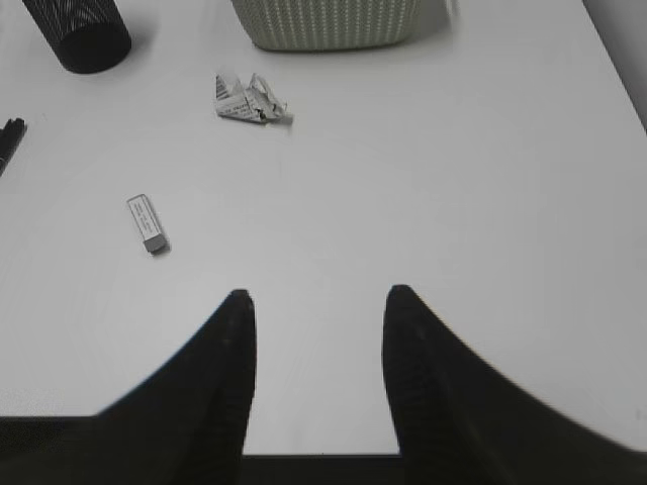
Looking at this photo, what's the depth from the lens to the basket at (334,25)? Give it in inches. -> 18.0 inches
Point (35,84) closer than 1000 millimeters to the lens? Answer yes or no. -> yes
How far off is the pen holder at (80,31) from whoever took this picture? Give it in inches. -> 18.2 inches
